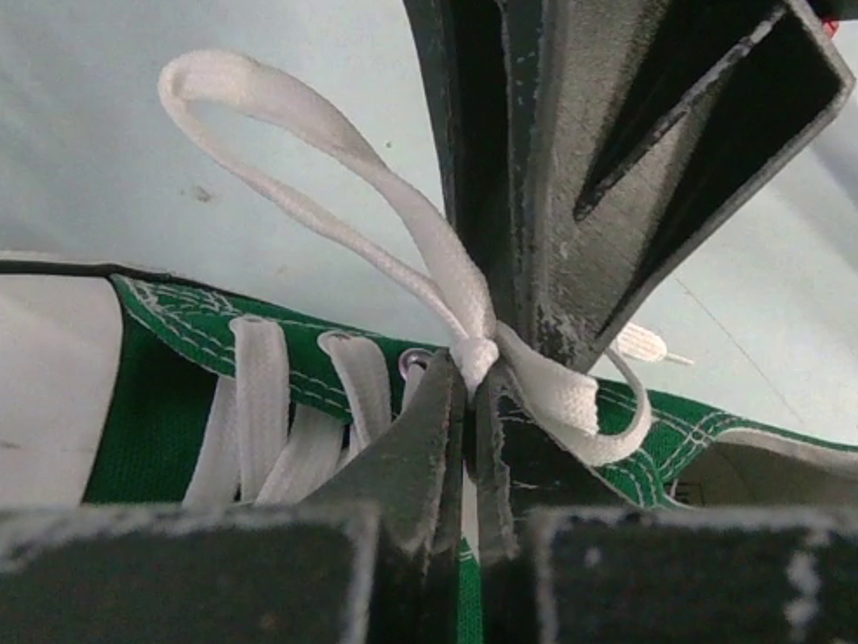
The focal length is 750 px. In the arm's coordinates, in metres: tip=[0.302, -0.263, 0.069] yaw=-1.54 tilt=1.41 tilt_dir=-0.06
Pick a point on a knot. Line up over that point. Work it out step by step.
Knot: at (477, 352)
Where the gripper would land: (473, 369)
Gap right in the image ≈ -0.008 m
Gap up in the image ≈ -0.004 m
Image right, in the arm's axes = (cos(yaw), sin(yaw)) = (cos(-1.54), sin(-1.54)) = (0.031, -1.000)
Image up, in the arm's axes = (-sin(yaw), cos(yaw)) = (1.000, 0.031)
Move = gap right · image right + gap up · image up = -0.008 · (0.031, -1.000) + (-0.004) · (1.000, 0.031) = (-0.004, 0.008) m
New position = tip + move = (0.302, -0.263) + (-0.004, 0.008) = (0.298, -0.255) m
Length of the move = √((-0.004)² + 0.008²) = 0.009 m
Lined up to begin with (within 0.02 m)? 0.009 < 0.02, so yes
